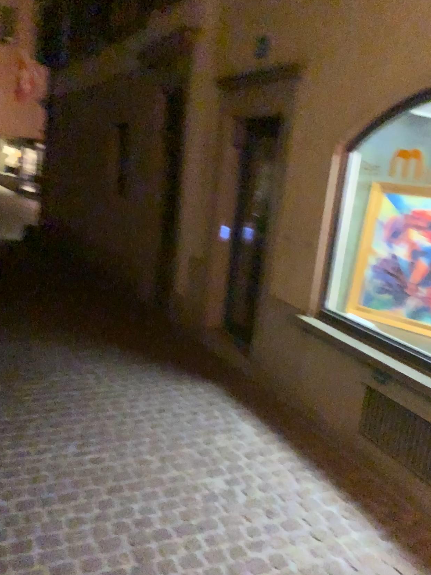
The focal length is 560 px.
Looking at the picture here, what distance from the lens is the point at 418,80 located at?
2896 mm

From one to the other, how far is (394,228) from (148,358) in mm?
2413

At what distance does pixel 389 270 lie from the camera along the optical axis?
3653mm

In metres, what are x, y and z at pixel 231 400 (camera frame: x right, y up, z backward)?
(0.11, -0.82, -4.04)

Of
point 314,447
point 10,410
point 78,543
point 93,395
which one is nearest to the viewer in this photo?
point 78,543

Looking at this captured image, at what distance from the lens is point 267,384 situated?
4309 millimetres

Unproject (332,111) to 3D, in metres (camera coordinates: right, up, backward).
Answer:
(0.76, 1.13, -3.57)

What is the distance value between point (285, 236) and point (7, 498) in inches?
100.0

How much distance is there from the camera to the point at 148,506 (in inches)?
106

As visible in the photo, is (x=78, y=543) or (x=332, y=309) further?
(x=332, y=309)

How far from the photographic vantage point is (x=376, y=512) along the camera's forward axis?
275 cm

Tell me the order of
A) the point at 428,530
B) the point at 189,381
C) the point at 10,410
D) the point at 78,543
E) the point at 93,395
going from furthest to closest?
the point at 189,381, the point at 93,395, the point at 10,410, the point at 428,530, the point at 78,543

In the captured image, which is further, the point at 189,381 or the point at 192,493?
the point at 189,381

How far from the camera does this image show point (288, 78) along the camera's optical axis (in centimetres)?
405

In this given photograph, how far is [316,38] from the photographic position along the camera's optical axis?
12.3 ft

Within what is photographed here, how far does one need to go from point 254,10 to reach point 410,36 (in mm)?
2069

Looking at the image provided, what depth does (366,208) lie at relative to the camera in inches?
145

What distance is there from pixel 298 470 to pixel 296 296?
131 cm

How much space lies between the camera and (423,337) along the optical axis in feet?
10.8

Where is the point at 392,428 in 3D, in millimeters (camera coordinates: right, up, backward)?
(980, -783, -3068)

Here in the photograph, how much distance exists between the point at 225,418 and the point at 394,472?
116cm

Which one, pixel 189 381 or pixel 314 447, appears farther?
pixel 189 381

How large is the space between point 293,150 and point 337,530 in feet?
8.41
